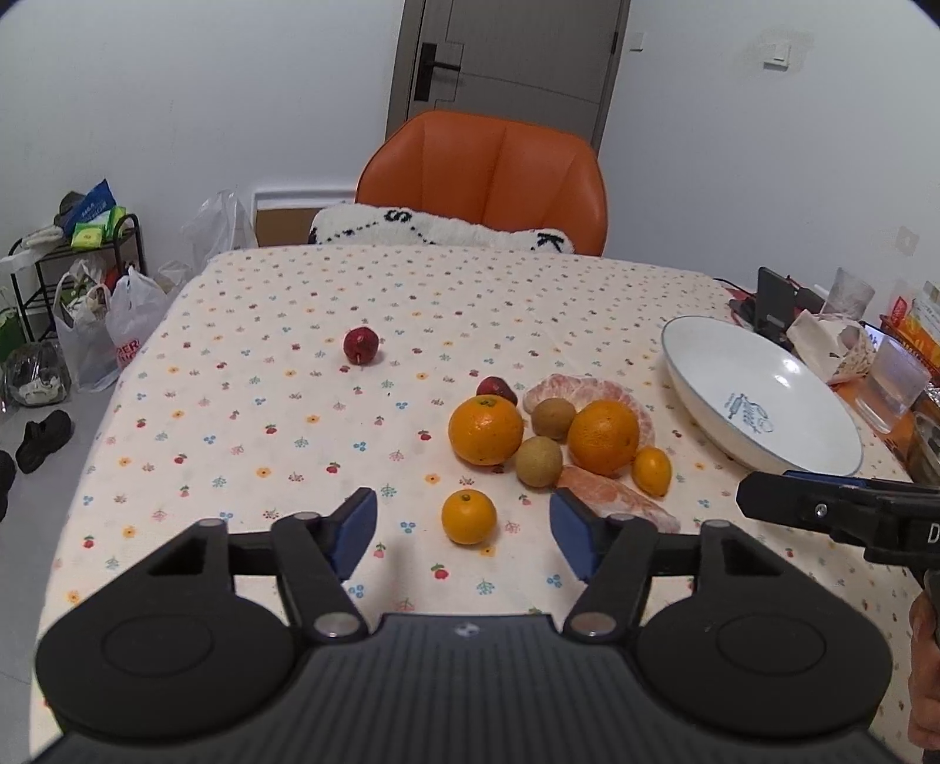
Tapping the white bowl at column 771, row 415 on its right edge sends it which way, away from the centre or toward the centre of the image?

toward the centre

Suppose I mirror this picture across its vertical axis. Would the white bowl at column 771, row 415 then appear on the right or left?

left

